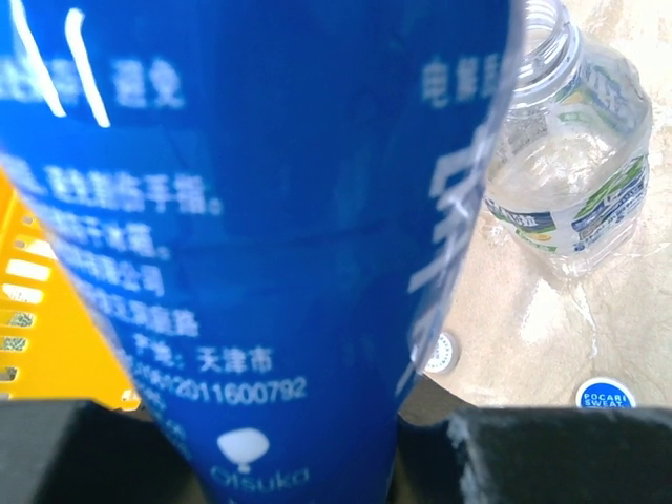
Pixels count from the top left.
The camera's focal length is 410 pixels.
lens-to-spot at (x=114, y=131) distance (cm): 4.1
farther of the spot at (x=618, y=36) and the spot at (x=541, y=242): spot at (x=618, y=36)
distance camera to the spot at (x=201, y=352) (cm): 5.1
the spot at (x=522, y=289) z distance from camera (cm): 28.2
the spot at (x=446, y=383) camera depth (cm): 29.2
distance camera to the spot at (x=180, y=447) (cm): 6.0
